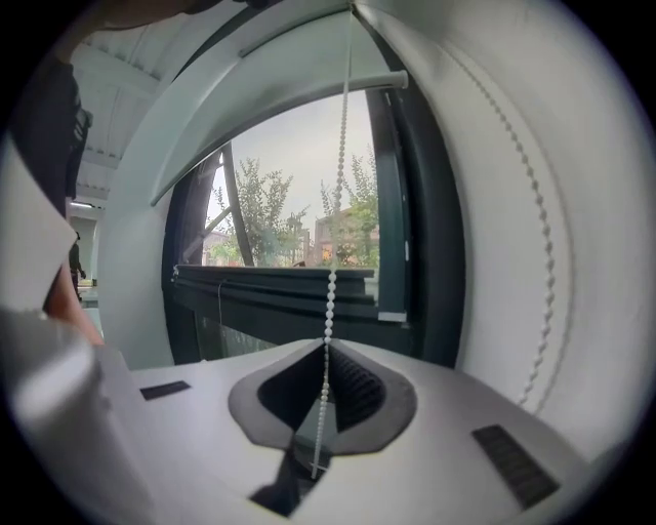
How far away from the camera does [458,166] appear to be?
0.345 feet

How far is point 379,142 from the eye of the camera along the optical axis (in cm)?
18.2

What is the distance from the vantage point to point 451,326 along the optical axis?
0.364ft

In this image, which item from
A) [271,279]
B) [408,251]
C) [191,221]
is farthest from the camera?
[191,221]

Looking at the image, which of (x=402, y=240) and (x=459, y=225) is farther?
(x=402, y=240)

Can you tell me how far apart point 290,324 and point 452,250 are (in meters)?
0.234

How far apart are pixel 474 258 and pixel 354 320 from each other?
154 mm

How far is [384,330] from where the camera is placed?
18.3 cm

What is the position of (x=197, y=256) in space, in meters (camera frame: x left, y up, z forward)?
(0.538, 0.022, 0.510)

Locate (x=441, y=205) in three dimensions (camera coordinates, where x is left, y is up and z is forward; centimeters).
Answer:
(-10.3, 5.3, 12.2)

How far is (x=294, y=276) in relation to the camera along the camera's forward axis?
0.730 feet

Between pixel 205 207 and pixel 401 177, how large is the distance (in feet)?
2.387

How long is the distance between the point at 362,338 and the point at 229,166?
2.688 feet

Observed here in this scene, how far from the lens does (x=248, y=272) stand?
0.259m

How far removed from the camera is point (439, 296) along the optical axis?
0.118 m

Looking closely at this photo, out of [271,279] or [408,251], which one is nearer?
[408,251]

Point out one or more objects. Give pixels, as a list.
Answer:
- bead chain [331,298]
- glass [287,225]

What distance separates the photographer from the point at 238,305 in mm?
279
